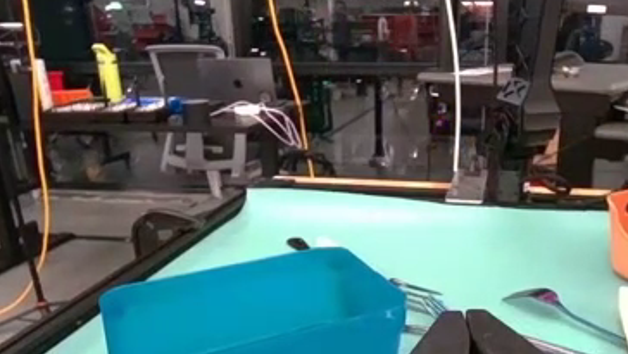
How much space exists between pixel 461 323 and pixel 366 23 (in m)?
3.754

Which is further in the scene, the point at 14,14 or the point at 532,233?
the point at 14,14

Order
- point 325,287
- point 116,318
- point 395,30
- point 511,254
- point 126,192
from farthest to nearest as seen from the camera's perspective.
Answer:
1. point 126,192
2. point 395,30
3. point 511,254
4. point 325,287
5. point 116,318

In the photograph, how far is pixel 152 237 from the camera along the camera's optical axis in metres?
0.707

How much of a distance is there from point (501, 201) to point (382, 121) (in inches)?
120.91

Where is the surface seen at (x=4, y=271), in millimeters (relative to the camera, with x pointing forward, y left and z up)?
(3014, 1513, -483)

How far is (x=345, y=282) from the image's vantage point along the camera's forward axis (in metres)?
0.462

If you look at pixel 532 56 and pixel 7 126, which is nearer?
pixel 532 56

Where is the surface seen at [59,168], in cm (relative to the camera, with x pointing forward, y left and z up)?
(410.0, 167.7, 4.1)

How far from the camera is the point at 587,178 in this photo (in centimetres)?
104.6

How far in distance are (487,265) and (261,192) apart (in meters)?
0.391

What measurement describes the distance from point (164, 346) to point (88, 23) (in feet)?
12.913

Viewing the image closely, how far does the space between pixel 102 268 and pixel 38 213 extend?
79.0 centimetres

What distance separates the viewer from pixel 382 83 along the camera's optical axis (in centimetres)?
371.2

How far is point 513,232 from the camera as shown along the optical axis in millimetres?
659

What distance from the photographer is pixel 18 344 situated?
1.498 feet

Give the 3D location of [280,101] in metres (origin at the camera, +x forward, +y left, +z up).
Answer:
(2.579, 0.135, 0.330)

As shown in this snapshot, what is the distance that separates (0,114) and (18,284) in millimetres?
902

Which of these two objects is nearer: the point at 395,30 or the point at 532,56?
the point at 532,56

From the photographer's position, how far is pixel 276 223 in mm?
739

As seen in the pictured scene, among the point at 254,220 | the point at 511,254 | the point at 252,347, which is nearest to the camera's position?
the point at 252,347

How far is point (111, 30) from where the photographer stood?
3.961 meters

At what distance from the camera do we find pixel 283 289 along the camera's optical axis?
0.461 metres
